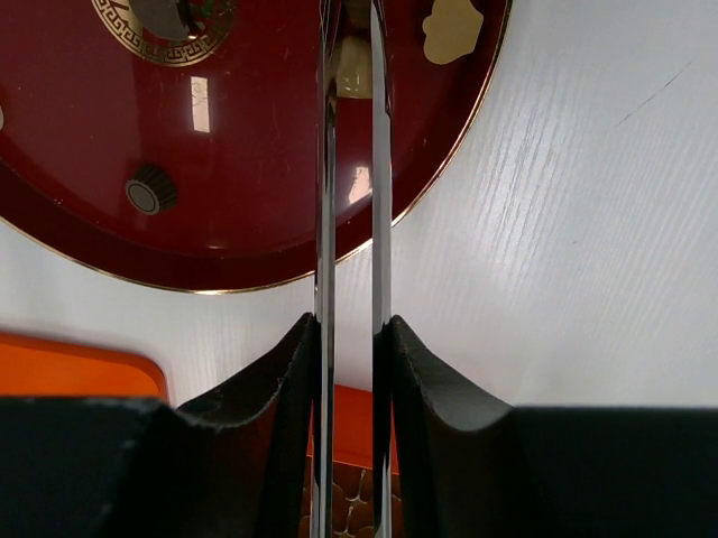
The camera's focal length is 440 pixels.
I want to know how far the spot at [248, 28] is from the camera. Roughly 199 millimetres from the viewpoint.
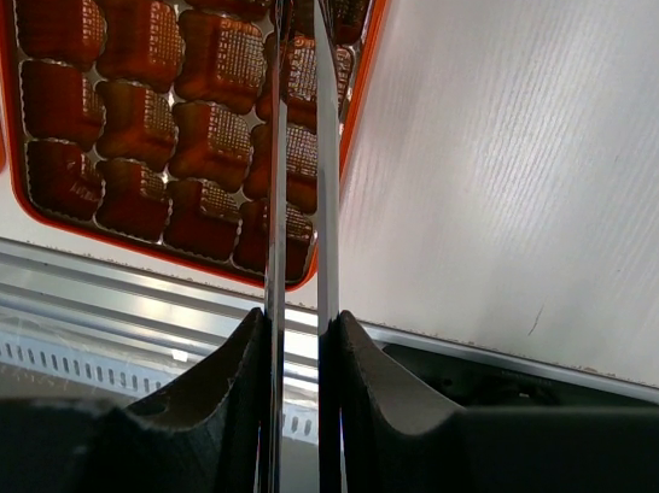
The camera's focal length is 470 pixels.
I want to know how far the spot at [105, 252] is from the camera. Roughly 345 millimetres from the viewpoint.
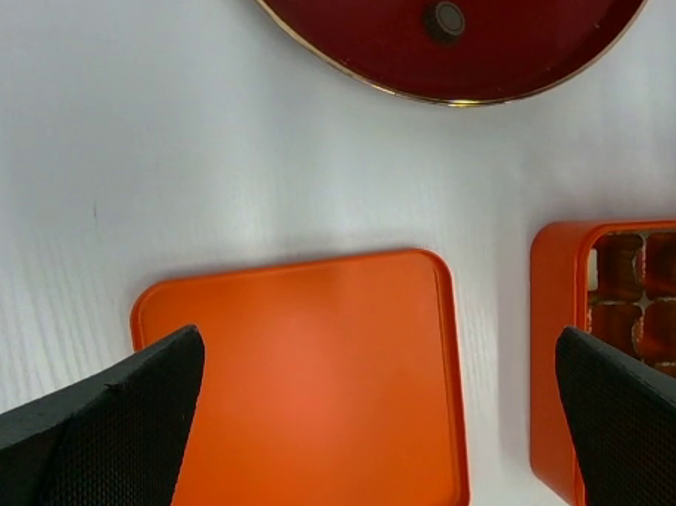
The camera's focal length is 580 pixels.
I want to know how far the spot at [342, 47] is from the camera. Roughly 332 millimetres from the viewpoint.
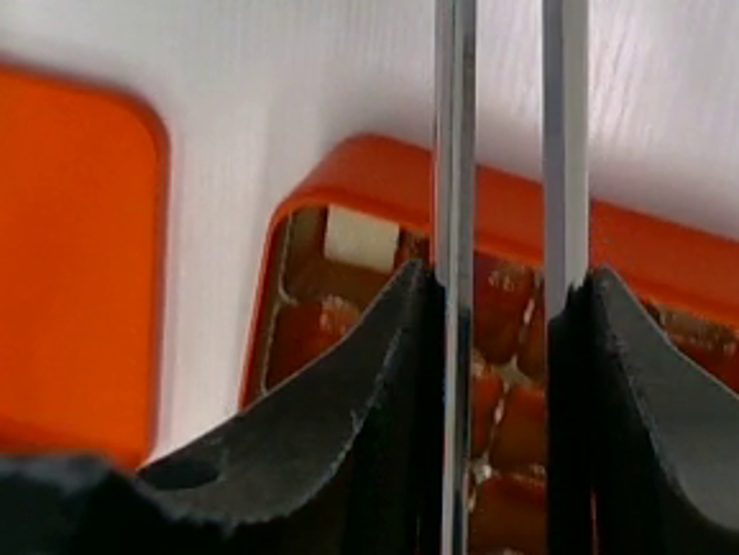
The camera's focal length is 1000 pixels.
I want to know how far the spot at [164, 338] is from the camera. Roughly 448 millimetres from the viewpoint.
